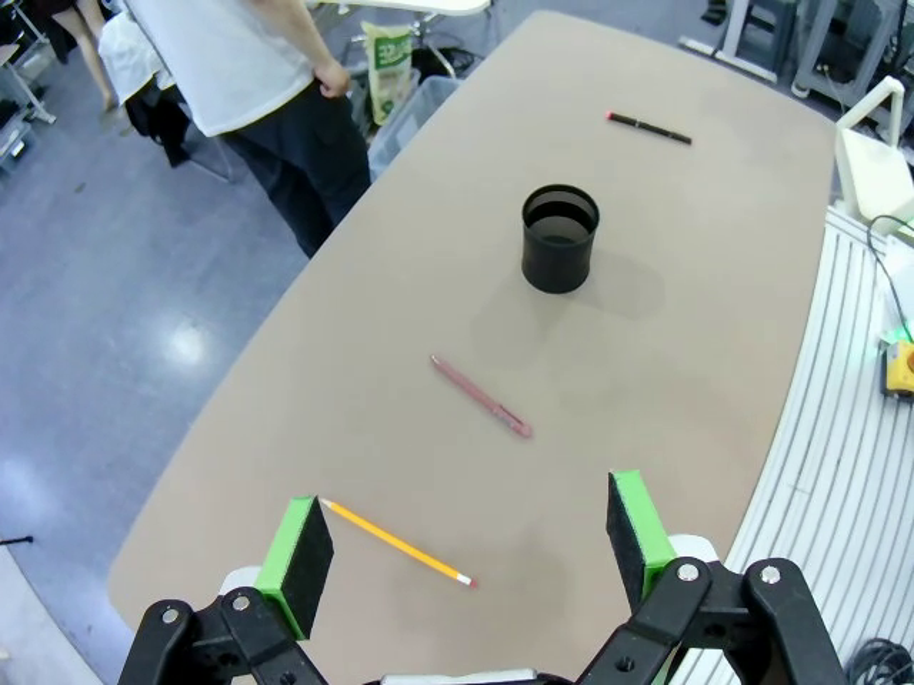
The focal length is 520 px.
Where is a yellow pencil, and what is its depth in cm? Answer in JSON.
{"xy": [340, 510], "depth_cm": 52.2}
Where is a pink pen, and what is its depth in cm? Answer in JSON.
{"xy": [454, 377], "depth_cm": 57.1}
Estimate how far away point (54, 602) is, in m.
1.403
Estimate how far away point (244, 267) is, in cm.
186.0
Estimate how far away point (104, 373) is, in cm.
176.5
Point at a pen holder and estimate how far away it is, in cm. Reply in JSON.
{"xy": [560, 214], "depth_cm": 56.8}
